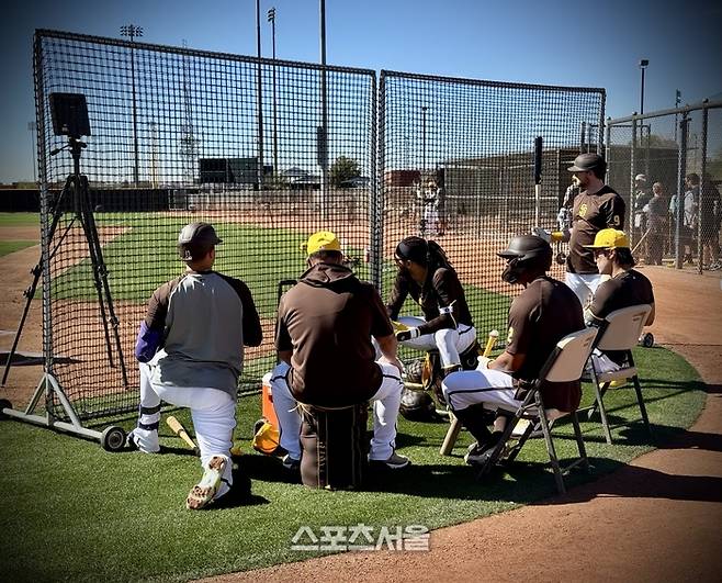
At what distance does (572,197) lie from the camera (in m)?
17.4

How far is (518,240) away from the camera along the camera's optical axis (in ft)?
17.9

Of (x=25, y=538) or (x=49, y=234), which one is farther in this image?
(x=49, y=234)

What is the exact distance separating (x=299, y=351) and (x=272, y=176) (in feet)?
12.5

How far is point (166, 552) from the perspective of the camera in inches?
169

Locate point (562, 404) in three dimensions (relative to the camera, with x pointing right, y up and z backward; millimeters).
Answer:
(1401, -787, -5320)

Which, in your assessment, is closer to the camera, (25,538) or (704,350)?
(25,538)

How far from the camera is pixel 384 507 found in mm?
4957

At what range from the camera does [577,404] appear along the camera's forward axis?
548 centimetres

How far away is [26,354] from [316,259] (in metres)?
5.40

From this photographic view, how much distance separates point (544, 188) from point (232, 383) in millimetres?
7074

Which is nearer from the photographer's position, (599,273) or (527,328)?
(527,328)

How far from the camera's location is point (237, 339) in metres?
5.40

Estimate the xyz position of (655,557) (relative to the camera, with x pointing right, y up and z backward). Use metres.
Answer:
(1.66, -1.50, -4.31)

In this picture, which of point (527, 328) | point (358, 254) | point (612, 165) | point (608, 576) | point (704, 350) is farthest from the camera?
point (612, 165)

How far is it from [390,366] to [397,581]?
200 centimetres

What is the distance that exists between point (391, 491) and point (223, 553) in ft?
4.56

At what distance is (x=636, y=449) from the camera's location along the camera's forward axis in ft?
20.2

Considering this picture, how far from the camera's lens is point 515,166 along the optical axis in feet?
33.5

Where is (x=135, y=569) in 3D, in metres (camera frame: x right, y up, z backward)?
(-1.22, -1.50, -4.12)

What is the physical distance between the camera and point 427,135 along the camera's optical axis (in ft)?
28.8

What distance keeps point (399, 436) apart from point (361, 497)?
4.74ft

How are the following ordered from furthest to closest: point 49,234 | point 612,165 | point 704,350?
point 612,165 → point 704,350 → point 49,234
